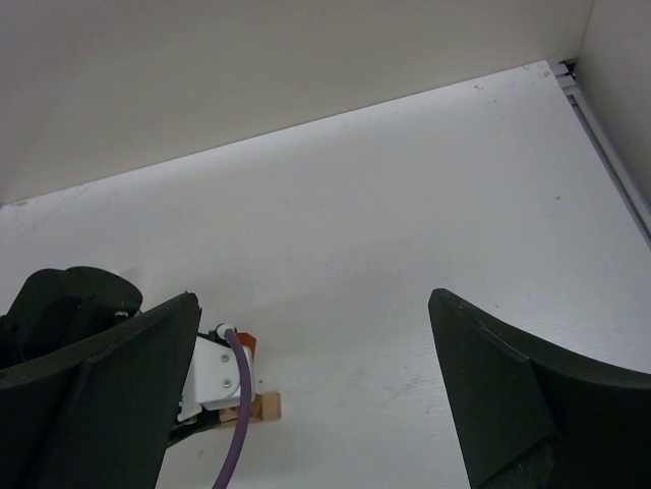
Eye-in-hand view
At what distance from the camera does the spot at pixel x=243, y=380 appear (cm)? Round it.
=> About 30 cm.
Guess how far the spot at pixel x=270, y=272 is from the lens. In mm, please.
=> Estimated at 580 mm.
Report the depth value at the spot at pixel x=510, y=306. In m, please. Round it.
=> About 0.46 m from the camera.
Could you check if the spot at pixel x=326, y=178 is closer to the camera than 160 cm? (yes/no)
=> Yes.
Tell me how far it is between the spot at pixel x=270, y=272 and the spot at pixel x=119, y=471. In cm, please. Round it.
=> Approximately 49 cm.
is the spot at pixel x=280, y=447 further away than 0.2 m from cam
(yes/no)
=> Yes.
